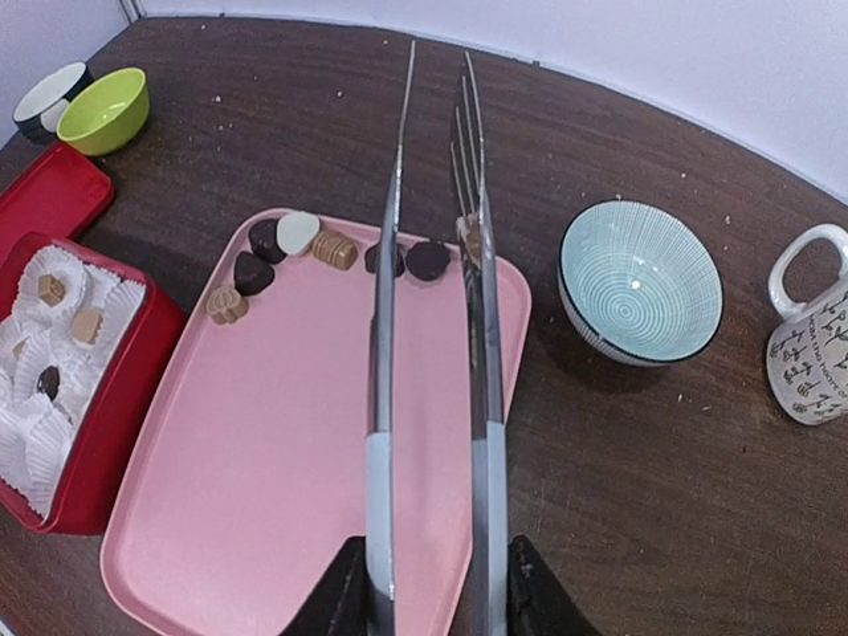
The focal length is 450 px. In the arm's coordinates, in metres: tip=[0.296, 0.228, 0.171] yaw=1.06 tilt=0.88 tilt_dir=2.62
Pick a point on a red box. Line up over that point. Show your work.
Red box: pixel (104, 443)
Going straight down, the gripper lands at: (436, 537)
Gap right in the picture ≈ -0.205 m
Gap up in the picture ≈ 0.039 m
Picture right, in the arm's axes = (cos(yaw), sin(yaw)) = (cos(1.06), sin(1.06)) = (0.489, 0.872)
Picture up, in the arm's axes = (-sin(yaw), cos(yaw)) = (-0.872, 0.489)
Move = gap right * picture right + gap up * picture up = -0.205 * (0.489, 0.872) + 0.039 * (-0.872, 0.489) = (-0.134, -0.160) m
Goal = tip + move = (0.296, 0.228) + (-0.134, -0.160) = (0.162, 0.068) m
Length of the move = sqrt((-0.134)^2 + (-0.160)^2) = 0.209 m
Lined up to begin with (within 0.02 m)? 0.209 >= 0.02, so no
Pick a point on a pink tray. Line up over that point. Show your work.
Pink tray: pixel (243, 496)
Going straight down, the gripper lands at: (436, 537)
Gap right in the picture ≈ -0.117 m
Gap up in the picture ≈ 0.020 m
Picture right, in the arm's axes = (cos(yaw), sin(yaw)) = (cos(1.06), sin(1.06)) = (0.489, 0.872)
Picture up, in the arm's axes = (-sin(yaw), cos(yaw)) = (-0.872, 0.489)
Move = gap right * picture right + gap up * picture up = -0.117 * (0.489, 0.872) + 0.020 * (-0.872, 0.489) = (-0.075, -0.092) m
Goal = tip + move = (0.296, 0.228) + (-0.075, -0.092) = (0.221, 0.136) m
Length of the move = sqrt((-0.075)^2 + (-0.092)^2) = 0.119 m
Lined up to begin with (within 0.02 m)? 0.119 >= 0.02, so no
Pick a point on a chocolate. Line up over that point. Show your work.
Chocolate: pixel (255, 274)
Going straight down, the gripper lands at: (436, 537)
Gap right in the picture ≈ -0.121 m
Gap up in the picture ≈ 0.164 m
Picture right, in the arm's axes = (cos(yaw), sin(yaw)) = (cos(1.06), sin(1.06)) = (0.489, 0.872)
Picture up, in the arm's axes = (-sin(yaw), cos(yaw)) = (-0.872, 0.489)
Move = gap right * picture right + gap up * picture up = -0.121 * (0.489, 0.872) + 0.164 * (-0.872, 0.489) = (-0.202, -0.025) m
Goal = tip + move = (0.296, 0.228) + (-0.202, -0.025) = (0.094, 0.203) m
Length of the move = sqrt((-0.202)^2 + (-0.025)^2) = 0.204 m
Lined up to begin with (within 0.02 m)? 0.204 >= 0.02, so no
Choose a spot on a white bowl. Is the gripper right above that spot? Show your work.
White bowl: pixel (640, 284)
Going straight down, the gripper lands at: (436, 537)
Gap right in the picture ≈ 0.146 m
Gap up in the picture ≈ 0.156 m
Picture right, in the arm's axes = (cos(yaw), sin(yaw)) = (cos(1.06), sin(1.06)) = (0.489, 0.872)
Picture up, in the arm's axes = (-sin(yaw), cos(yaw)) = (-0.872, 0.489)
Move = gap right * picture right + gap up * picture up = 0.146 * (0.489, 0.872) + 0.156 * (-0.872, 0.489) = (-0.065, 0.204) m
Goal = tip + move = (0.296, 0.228) + (-0.065, 0.204) = (0.231, 0.432) m
Length of the move = sqrt((-0.065)^2 + 0.204^2) = 0.214 m
Lined up (within 0.02 m)? 0.214 >= 0.02, so no
